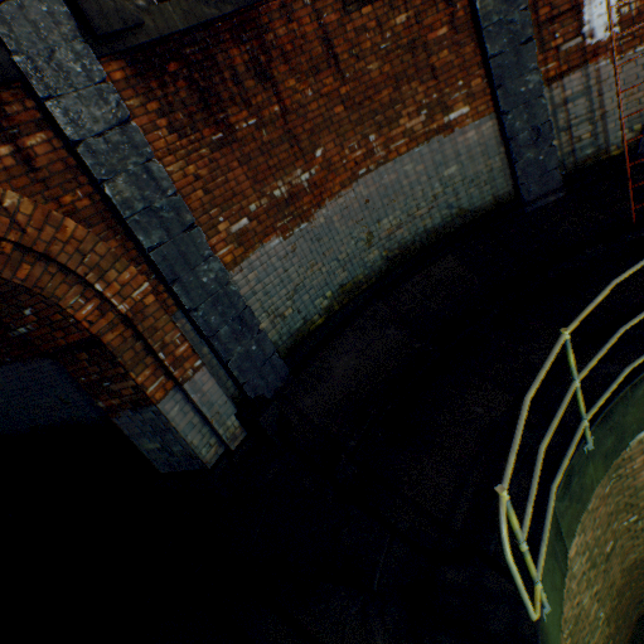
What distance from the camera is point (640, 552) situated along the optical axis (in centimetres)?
574

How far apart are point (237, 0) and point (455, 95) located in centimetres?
328

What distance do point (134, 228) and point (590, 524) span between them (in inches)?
237

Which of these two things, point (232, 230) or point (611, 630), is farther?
point (611, 630)

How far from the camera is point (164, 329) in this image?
14.4ft

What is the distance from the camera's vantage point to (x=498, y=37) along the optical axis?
17.8 ft

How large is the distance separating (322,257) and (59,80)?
354 centimetres

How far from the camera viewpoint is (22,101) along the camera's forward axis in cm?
352

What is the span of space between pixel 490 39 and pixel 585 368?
15.8 feet

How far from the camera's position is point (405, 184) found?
243 inches

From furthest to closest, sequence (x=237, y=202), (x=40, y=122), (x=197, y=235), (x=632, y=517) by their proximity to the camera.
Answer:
(x=632, y=517), (x=237, y=202), (x=197, y=235), (x=40, y=122)

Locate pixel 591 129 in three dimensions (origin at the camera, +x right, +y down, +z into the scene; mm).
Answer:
(4244, -3051, 6217)

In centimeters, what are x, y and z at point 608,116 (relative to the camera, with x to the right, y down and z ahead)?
(443, -320, 611)

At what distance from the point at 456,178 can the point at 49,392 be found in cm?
725

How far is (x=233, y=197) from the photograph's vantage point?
196 inches

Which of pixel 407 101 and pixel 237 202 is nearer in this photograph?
pixel 237 202

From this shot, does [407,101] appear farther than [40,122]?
Yes

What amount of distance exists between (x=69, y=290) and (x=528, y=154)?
257 inches

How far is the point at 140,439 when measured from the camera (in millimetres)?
4965

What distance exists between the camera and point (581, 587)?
4860 mm

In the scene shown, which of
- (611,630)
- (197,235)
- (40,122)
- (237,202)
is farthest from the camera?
(611,630)

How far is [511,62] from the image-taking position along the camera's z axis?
18.3ft

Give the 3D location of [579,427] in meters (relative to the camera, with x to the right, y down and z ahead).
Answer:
(2.18, 0.89, 3.46)
